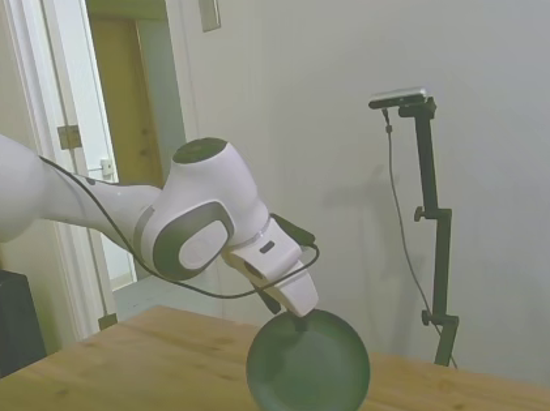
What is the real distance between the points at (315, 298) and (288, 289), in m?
0.049
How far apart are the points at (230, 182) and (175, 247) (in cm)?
10.4
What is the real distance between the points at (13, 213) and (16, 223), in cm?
1.4
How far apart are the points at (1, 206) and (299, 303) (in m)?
0.382
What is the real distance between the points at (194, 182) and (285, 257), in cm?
15.3
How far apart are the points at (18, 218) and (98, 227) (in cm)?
19.0
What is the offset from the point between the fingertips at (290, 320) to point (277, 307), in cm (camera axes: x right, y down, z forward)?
-1.9, -1.9, 2.1
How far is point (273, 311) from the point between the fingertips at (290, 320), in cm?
3.5
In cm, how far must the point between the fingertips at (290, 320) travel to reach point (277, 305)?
3.5
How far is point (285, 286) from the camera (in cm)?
66.2
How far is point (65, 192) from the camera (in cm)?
61.0
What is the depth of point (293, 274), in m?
0.666
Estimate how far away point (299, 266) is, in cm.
66.9
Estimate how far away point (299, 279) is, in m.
0.667
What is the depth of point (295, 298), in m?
0.671
